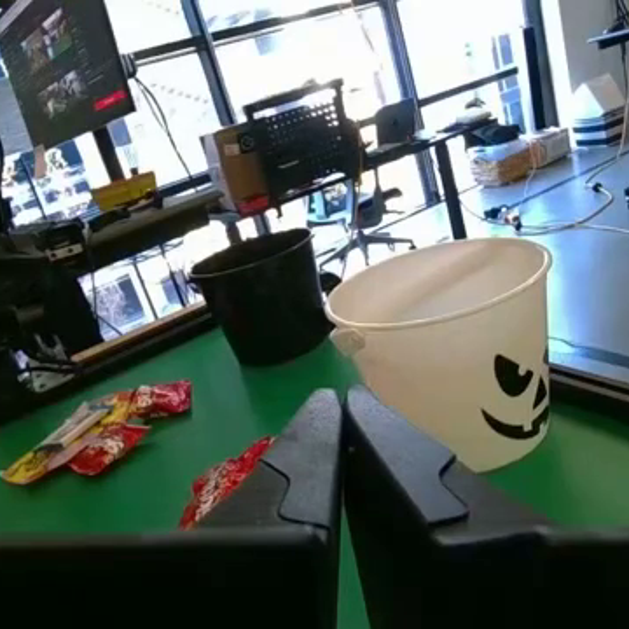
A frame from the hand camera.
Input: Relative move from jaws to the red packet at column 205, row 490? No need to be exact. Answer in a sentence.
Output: Getting the fingertips onto the red packet at column 205, row 490 requires moving 74 mm left, 208 mm down and 247 mm forward.
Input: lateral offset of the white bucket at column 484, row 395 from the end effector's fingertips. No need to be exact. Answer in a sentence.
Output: To line the gripper up with the white bucket, it needs to move 104 mm right.
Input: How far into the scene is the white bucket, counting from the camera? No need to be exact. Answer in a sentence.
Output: Looking through the camera, the white bucket is about 337 mm away.
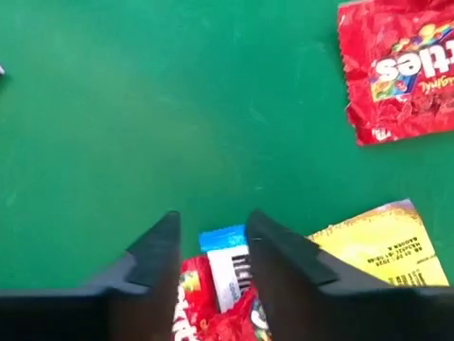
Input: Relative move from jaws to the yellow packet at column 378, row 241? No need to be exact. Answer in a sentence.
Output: Getting the fingertips onto the yellow packet at column 378, row 241 requires moving 86 mm right, 32 mm down and 38 mm forward.
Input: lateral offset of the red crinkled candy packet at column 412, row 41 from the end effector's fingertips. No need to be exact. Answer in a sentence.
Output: To line the gripper up with the red crinkled candy packet at column 412, row 41, it needs to move 98 mm right.
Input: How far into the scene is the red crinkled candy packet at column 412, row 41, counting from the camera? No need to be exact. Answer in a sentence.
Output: Looking through the camera, the red crinkled candy packet at column 412, row 41 is about 148 mm away.
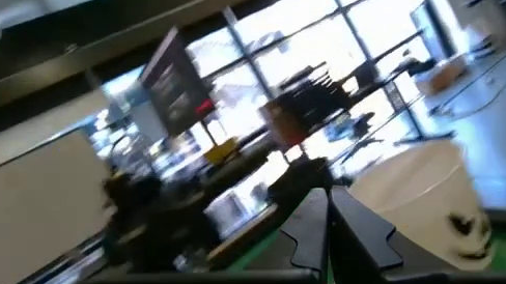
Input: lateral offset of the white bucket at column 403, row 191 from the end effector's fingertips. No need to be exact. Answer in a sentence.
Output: To line the gripper up with the white bucket, it needs to move 130 mm right.
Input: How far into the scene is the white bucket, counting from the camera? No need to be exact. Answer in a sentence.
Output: Looking through the camera, the white bucket is about 452 mm away.
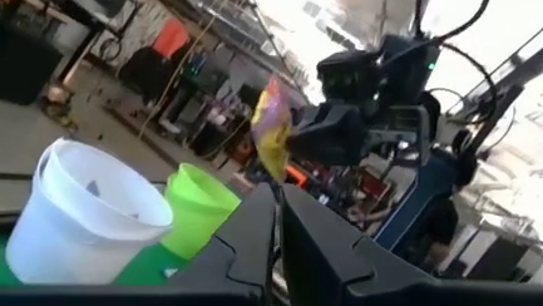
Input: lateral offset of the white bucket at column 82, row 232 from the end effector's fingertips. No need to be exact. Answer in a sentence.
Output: To line the gripper up with the white bucket at column 82, row 232, it needs to move 156 mm left.
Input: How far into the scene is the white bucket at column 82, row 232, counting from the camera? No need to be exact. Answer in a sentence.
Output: Looking through the camera, the white bucket at column 82, row 232 is about 367 mm away.
